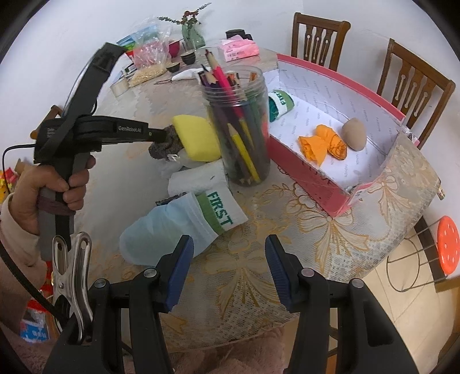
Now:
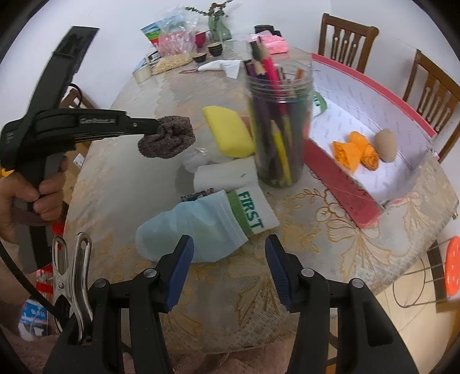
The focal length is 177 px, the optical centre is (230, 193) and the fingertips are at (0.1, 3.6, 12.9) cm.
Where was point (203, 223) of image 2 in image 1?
[176, 224]
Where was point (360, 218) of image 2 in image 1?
[330, 207]
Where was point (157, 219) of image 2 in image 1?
[137, 225]
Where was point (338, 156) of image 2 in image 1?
[305, 150]
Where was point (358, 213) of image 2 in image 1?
[327, 202]
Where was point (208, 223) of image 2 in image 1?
[180, 224]
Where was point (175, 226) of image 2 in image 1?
[152, 229]
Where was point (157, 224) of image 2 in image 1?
[137, 229]
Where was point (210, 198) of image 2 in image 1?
[181, 201]
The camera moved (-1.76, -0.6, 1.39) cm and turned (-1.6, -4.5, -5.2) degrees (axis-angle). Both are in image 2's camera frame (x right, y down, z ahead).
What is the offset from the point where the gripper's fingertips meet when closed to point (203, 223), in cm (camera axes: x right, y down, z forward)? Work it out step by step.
Same point in image 1: (176, 224)
Lens distortion: too large to triangulate
Depth by eye ≈ 14.8 cm
Right of the camera = (x − centre x) × depth / focal length = (203 − 230) × 14.8 / 177 = -2.3 cm
Down from the camera = (y − centre y) × depth / focal length = (223 − 193) × 14.8 / 177 = 2.5 cm
From the fingertips = (right, down, depth) − fingertips = (-2.3, 2.5, 14.8) − (0.1, 3.6, 12.9) = (-2.4, -1.1, 1.9) cm
If I closed now, would that point be between the fingertips? no
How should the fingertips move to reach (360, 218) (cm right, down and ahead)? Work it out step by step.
Same point in image 1: (330, 207)
Lens distortion: too large to triangulate
Depth by eye ≈ 15.3 cm
Right of the camera ≈ 14.2 cm
Down from the camera ≈ 2.8 cm
From the fingertips = (right, down, depth) − fingertips = (14.2, 2.8, 15.3) − (0.1, 3.6, 12.9) = (14.1, -0.8, 2.4) cm
If I closed now, would that point be between the fingertips? no
